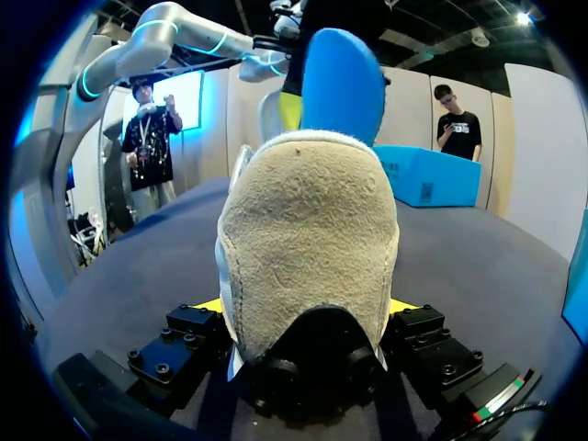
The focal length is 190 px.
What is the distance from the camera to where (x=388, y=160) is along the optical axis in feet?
1.606

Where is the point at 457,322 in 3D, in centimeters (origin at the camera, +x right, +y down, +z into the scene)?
(12.8, 8.1, 11.2)

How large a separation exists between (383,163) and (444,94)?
1.454 meters

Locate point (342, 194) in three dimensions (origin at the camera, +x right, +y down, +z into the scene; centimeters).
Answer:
(1.1, -1.0, 5.8)

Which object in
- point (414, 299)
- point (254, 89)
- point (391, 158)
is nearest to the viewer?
point (414, 299)

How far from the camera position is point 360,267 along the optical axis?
62 millimetres

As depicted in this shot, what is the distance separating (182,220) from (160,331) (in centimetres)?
28.0

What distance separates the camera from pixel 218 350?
69 mm

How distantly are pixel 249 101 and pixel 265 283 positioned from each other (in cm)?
196.5

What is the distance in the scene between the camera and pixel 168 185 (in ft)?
4.099

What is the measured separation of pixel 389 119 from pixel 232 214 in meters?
2.063

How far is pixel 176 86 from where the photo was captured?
47.66 inches

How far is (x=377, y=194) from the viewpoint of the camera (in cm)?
6.2

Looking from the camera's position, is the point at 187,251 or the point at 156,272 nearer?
the point at 156,272

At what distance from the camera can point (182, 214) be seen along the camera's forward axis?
363 millimetres

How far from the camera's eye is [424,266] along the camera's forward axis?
192mm

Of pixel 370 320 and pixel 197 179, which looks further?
pixel 197 179

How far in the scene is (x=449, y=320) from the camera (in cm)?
11.6

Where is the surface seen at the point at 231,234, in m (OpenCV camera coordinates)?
(-0.025, 0.003, 0.062)

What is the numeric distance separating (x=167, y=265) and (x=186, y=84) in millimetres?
2053

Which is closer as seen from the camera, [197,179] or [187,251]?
[187,251]

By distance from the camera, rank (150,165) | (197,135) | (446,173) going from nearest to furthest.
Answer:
(446,173) < (150,165) < (197,135)
